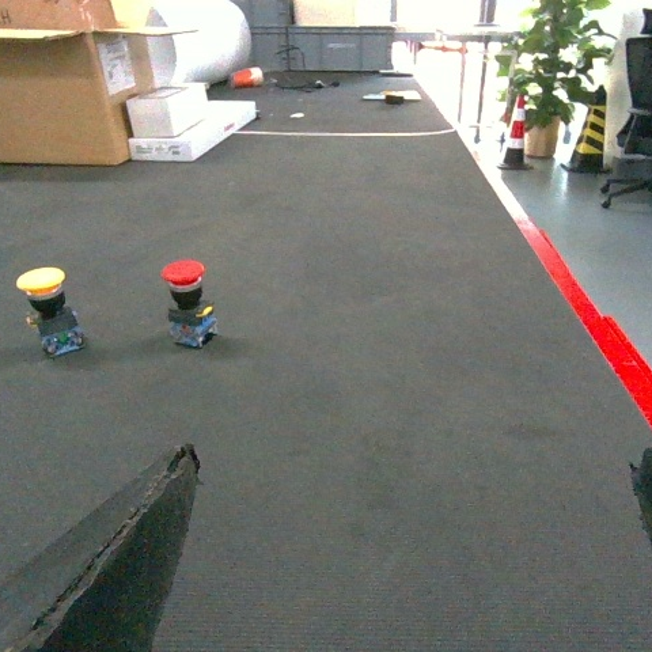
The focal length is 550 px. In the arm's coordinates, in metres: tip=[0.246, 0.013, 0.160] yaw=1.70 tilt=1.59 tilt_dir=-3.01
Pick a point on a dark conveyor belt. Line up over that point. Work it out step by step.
Dark conveyor belt: pixel (416, 435)
Going straight down, the gripper lands: below the image
Error right in the image: about 0.029 m
Error up in the image: about 0.263 m
Image right, in the arm's axes = (cos(yaw), sin(yaw)) = (cos(1.70), sin(1.70)) = (-0.129, 0.992)
Image up, in the arm's axes = (-sin(yaw), cos(yaw)) = (-0.992, -0.129)
Move = error right * image right + error up * image up = 0.029 * (-0.129, 0.992) + 0.263 * (-0.992, -0.129) = (-0.265, -0.005) m
Target = tip + move = (0.246, 0.013) + (-0.265, -0.005) = (-0.019, 0.008) m
Length of the move = sqrt((-0.265)^2 + (-0.005)^2) = 0.265 m
Lined up before moving (within 0.02 m)? 0.265 >= 0.02, so no
